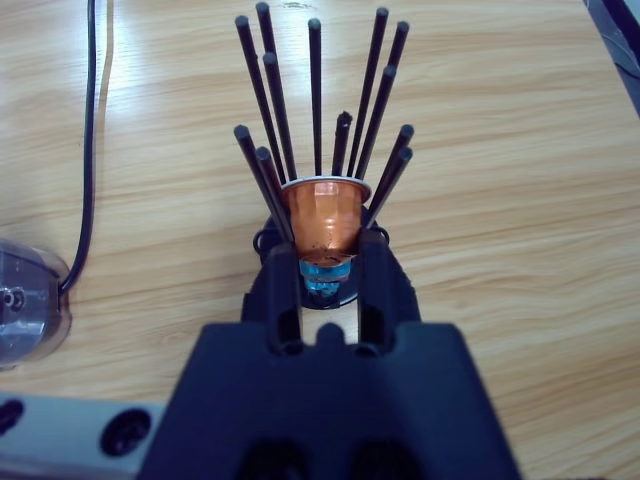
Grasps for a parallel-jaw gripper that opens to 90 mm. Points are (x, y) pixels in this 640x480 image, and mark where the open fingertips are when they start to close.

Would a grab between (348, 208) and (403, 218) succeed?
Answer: No

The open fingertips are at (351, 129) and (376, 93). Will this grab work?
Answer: Yes

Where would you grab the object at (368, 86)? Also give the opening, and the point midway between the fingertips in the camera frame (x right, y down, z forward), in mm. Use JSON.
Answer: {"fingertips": [[335, 110], [387, 118]], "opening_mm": 26, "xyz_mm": [17, -70, 150]}

